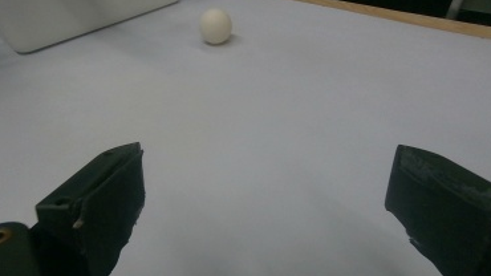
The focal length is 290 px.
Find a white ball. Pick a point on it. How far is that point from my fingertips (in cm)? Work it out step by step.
Where the fingertips would meet: at (258, 159), depth ≈ 11.2 cm
White ball: at (215, 23), depth ≈ 33.0 cm
Ahead = object depth − fingertip depth = 33.0 − 11.2 = 21.8 cm
Right of the fingertips ≈ -3.2 cm
Down from the fingertips ≈ -14.4 cm
Total distance = √(ahead² + right² + down²) = √(21.8² + (-3.2)² + (-14.4)²) = 26.3 cm
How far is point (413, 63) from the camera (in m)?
0.29
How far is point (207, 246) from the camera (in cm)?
16.2
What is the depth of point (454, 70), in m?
0.28
